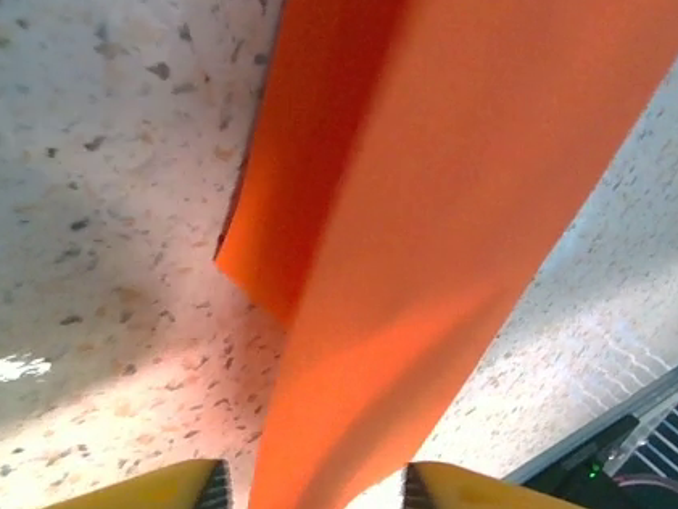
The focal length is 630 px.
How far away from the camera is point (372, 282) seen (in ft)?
0.359

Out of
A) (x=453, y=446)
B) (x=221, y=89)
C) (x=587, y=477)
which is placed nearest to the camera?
(x=221, y=89)

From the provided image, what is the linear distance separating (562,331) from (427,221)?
152mm

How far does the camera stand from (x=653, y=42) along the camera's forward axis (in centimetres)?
13.8

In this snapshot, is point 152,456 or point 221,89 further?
point 152,456

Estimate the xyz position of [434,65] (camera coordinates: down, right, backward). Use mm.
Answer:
(-26, 13, -88)

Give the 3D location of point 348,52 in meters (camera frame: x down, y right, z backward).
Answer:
(-0.025, 0.001, -0.079)

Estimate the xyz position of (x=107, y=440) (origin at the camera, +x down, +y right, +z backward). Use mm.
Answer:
(32, -40, -105)

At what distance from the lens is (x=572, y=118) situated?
5.28 inches

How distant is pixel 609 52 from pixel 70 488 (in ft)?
0.430

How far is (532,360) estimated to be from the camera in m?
0.241

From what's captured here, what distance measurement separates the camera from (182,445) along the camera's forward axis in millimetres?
122

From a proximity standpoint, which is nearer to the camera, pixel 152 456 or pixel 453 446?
pixel 152 456

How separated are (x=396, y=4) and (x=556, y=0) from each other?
0.038 meters

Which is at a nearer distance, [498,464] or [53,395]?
[53,395]

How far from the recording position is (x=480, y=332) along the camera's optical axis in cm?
17.8

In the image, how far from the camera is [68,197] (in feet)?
0.238

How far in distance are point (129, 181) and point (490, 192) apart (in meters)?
0.074

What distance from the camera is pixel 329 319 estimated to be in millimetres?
105

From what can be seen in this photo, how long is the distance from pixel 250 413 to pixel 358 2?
0.087m

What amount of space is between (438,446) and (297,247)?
0.165 metres

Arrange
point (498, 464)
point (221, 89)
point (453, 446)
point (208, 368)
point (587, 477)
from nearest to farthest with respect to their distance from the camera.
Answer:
point (221, 89) → point (208, 368) → point (453, 446) → point (498, 464) → point (587, 477)

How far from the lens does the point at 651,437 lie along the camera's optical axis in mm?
732
